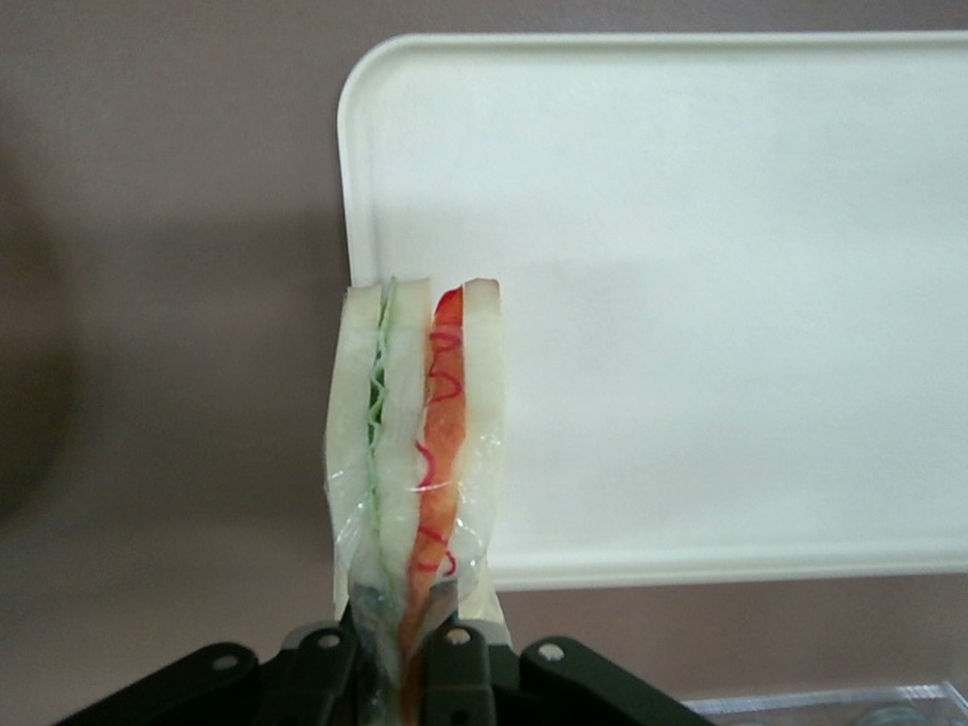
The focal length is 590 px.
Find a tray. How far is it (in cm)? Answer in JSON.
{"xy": [717, 223], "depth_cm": 26.9}
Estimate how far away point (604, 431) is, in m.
0.30
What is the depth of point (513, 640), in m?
0.35
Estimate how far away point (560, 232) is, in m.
0.27
